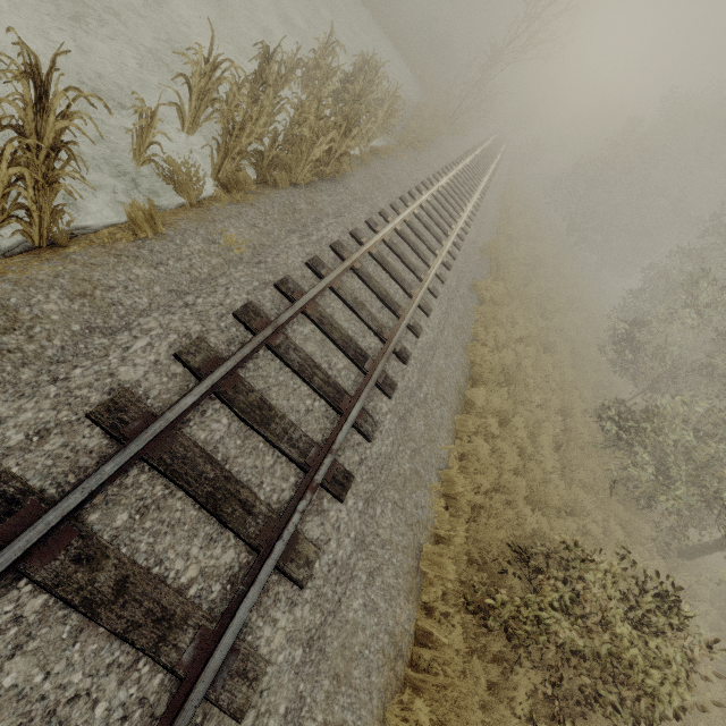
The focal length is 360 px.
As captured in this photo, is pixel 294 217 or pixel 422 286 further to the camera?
pixel 422 286

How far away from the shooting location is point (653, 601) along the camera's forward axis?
4.84 meters

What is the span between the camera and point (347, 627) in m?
3.75

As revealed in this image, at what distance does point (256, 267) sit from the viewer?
5438mm

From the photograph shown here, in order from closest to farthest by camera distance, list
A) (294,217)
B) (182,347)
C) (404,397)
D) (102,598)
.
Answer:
1. (102,598)
2. (182,347)
3. (404,397)
4. (294,217)

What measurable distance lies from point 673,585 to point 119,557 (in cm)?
669

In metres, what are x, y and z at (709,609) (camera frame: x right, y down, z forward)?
(10.37, 7.38, 10.86)

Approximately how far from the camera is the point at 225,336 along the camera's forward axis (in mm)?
4391

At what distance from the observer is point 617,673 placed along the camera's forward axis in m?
4.87

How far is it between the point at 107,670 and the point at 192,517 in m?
1.06

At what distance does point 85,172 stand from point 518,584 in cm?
903

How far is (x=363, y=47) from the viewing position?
22.7 m

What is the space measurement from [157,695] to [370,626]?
6.91ft

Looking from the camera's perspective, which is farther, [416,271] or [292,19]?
[292,19]

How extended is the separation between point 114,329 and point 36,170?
1.73 metres

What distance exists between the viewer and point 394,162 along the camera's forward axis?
12.7 meters

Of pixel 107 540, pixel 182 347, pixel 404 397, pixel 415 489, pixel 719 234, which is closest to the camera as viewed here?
pixel 107 540

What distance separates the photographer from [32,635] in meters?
2.31

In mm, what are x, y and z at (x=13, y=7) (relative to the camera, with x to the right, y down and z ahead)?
(-5852, -5947, 6070)

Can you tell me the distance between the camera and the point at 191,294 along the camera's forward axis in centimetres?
451

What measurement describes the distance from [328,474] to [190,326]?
7.69 ft

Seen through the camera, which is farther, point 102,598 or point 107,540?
point 107,540

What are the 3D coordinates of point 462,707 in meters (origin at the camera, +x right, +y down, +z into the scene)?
(1.20, 4.16, 4.39)
